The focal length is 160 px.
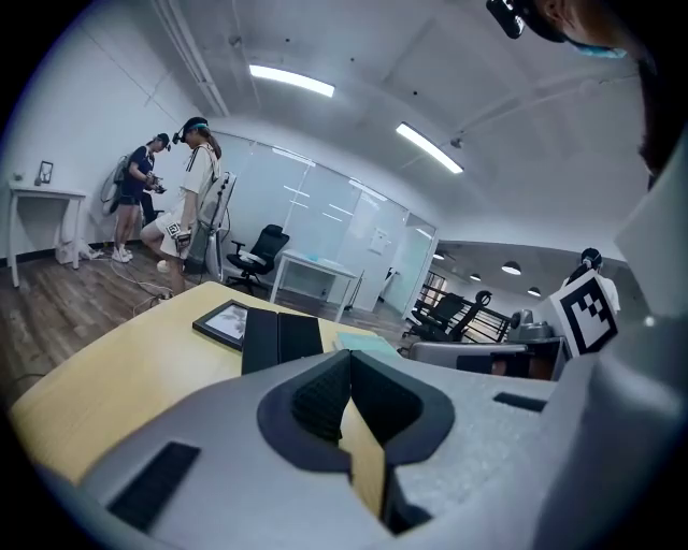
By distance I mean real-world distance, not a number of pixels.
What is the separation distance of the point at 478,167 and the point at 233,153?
4.440m

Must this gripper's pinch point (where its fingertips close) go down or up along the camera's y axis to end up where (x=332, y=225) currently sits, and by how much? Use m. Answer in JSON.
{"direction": "up", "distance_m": 0.928}

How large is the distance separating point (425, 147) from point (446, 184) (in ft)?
4.638

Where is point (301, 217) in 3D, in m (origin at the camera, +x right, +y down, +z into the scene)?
(-0.772, -0.970, 2.692)

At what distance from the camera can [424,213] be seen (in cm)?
340.1

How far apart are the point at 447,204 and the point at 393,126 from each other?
7.482 ft

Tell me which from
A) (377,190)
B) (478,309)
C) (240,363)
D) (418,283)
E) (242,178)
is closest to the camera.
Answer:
(240,363)

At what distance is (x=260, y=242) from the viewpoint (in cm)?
222.7

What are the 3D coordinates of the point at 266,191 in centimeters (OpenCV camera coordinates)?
(-136.2, -139.1, 243.9)

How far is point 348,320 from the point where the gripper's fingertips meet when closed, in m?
2.475

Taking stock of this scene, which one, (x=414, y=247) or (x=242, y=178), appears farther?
(x=414, y=247)

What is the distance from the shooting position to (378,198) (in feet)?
10.033

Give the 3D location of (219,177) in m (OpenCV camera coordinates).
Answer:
(-0.889, -0.674, 0.877)

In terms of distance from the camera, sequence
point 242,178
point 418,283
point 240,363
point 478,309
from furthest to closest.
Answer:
point 418,283
point 242,178
point 478,309
point 240,363

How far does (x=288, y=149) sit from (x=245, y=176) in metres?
0.906

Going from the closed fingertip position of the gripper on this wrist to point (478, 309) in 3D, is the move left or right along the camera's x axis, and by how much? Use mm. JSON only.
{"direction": "right", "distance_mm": 1458}

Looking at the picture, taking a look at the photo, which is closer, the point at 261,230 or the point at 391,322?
the point at 261,230

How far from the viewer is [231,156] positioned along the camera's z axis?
2.155 m

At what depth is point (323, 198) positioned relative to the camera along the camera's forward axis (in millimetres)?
2751

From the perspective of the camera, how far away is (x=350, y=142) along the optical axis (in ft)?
8.853

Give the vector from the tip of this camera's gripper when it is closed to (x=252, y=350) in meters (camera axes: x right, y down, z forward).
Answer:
(-0.128, 0.046, 0.069)

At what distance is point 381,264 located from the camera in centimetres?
326.9

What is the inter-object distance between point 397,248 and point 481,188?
2203 mm

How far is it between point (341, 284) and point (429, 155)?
113.89 inches

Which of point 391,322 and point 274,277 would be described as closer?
point 274,277

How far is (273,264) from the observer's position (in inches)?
86.18

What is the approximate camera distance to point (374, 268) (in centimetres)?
323.9
